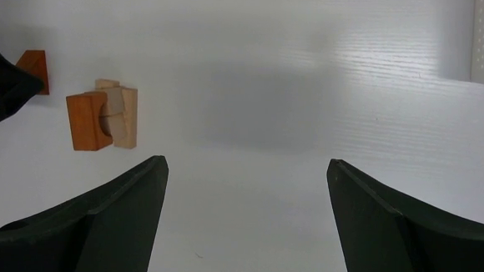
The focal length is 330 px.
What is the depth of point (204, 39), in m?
0.37
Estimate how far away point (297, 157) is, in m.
0.38
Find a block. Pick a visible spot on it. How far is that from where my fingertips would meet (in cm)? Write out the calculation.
Where the fingertips would meet: at (244, 166), depth ≈ 14.9 cm
Block: at (83, 106), depth ≈ 34.0 cm
Ahead = object depth - fingertip depth = 34.0 - 14.9 = 19.1 cm
Right of the fingertips ≈ -17.1 cm
Down from the fingertips ≈ -3.4 cm
Straight-line distance = √(ahead² + right² + down²) = √(19.1² + (-17.1)² + (-3.4)²) = 25.9 cm
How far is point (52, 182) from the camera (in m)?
0.46
